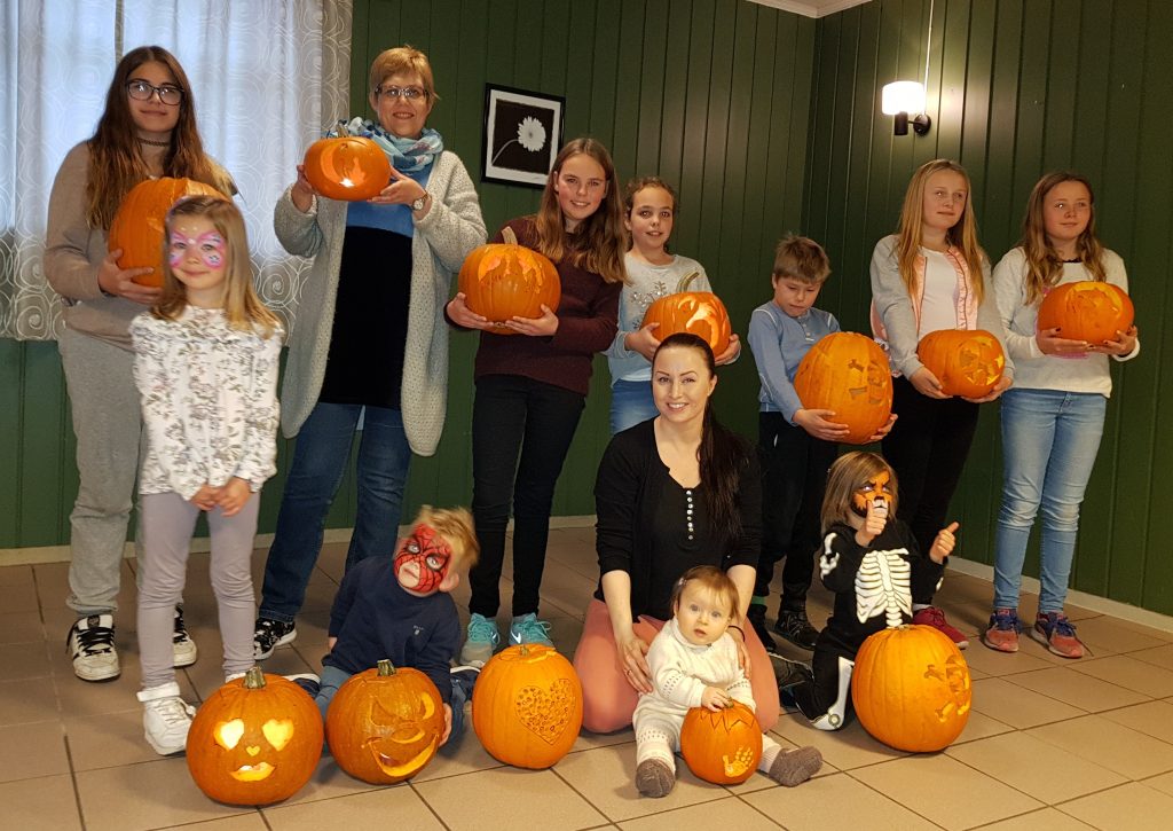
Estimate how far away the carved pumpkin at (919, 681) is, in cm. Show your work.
Opposite edges: (911, 624), (911, 753)
Physical span ≈ 30.9 cm
Span in pixels = 753 - 624 = 129 px
Focal length ≈ 1000 px
Depth = focal length × physical span / span in pixels = 1000 × 30.9 / 129 = 239.5 cm
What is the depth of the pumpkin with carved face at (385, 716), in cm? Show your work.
Opposite edges: (385, 662), (385, 785)
Physical span ≈ 25.6 cm
Span in pixels = 785 - 662 = 123 px
Depth = focal length × physical span / span in pixels = 1000 × 25.6 / 123 = 208.1 cm
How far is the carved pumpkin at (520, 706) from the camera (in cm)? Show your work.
Opposite edges: (528, 644), (528, 770)
Physical span ≈ 28.1 cm
Span in pixels = 770 - 644 = 126 px
Depth = focal length × physical span / span in pixels = 1000 × 28.1 / 126 = 223.0 cm
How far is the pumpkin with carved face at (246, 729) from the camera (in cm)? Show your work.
Opposite edges: (186, 738), (324, 738)
Physical span ≈ 27.2 cm
Span in pixels = 324 - 186 = 138 px
Depth = focal length × physical span / span in pixels = 1000 × 27.2 / 138 = 197.1 cm
